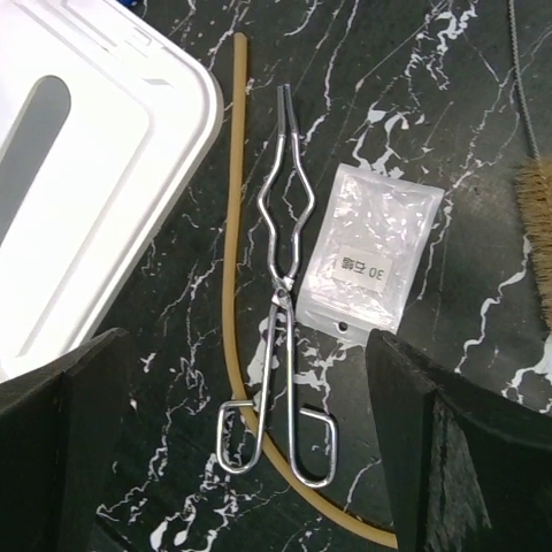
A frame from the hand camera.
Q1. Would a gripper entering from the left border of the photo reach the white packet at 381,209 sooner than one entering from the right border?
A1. no

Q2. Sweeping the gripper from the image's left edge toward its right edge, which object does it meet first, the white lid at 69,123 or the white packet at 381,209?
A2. the white lid

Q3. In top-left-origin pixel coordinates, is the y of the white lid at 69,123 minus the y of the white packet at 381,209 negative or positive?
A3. negative

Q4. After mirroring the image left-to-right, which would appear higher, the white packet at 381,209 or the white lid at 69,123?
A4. the white lid

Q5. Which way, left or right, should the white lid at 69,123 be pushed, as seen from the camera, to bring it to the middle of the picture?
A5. right

